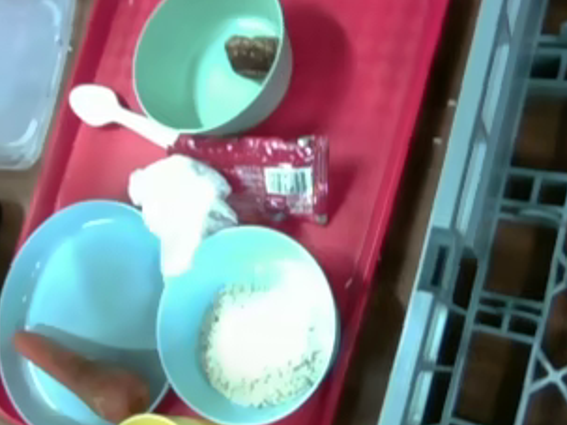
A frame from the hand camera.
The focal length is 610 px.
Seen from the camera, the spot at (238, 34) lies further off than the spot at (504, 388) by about 4.4 inches.
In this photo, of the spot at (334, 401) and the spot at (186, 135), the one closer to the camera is the spot at (334, 401).
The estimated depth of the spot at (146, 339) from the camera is 17.1 inches.
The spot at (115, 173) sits 19.2 inches from the camera.
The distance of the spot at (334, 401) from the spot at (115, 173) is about 10.0 inches.
